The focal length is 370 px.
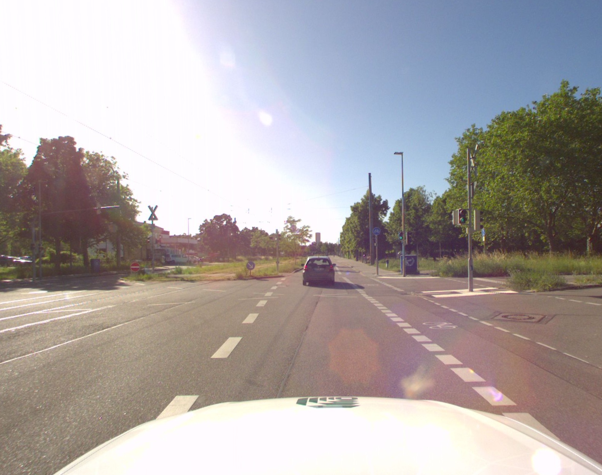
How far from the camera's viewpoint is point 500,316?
8.56 m

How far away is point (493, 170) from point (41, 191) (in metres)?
40.9

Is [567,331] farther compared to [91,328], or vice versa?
[91,328]

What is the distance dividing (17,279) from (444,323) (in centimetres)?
3701

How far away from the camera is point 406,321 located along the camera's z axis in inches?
330

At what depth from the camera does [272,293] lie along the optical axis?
1563cm

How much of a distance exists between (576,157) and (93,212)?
138ft

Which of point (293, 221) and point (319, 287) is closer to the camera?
point (319, 287)

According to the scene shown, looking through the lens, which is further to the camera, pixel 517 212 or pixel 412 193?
pixel 412 193

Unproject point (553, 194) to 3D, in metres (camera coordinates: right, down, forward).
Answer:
(17.95, -3.01, 25.69)

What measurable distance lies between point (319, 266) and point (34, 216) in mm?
32669

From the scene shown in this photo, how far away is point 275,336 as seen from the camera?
7.10 metres

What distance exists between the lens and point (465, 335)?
6720 mm

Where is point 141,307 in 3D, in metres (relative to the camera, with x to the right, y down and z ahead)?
(-4.95, 2.19, 11.98)

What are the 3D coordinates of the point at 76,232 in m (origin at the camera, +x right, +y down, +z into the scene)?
(-21.55, -0.37, 37.69)

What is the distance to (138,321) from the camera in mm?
9217

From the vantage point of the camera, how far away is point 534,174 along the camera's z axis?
1186 inches

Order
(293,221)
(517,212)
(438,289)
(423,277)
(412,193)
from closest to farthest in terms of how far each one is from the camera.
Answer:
(438,289), (423,277), (517,212), (293,221), (412,193)

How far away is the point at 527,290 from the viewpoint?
13.0m

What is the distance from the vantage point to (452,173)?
39897mm

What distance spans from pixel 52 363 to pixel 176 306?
6.36 metres

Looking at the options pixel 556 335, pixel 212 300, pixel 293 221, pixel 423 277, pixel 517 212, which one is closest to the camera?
pixel 556 335

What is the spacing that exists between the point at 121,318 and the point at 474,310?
9221 mm
